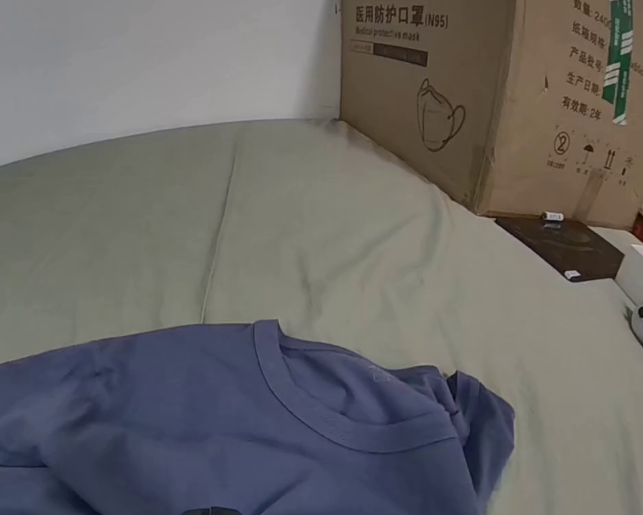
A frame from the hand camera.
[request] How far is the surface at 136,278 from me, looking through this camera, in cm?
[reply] 36.6 centimeters
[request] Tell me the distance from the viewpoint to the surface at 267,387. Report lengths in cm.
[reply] 26.7 centimeters
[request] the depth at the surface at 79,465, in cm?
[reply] 17.5 centimeters
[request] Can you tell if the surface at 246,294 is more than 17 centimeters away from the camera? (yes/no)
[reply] yes
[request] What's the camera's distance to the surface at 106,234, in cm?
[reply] 44.1 centimeters
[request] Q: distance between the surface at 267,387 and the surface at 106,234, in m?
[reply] 0.315 meters
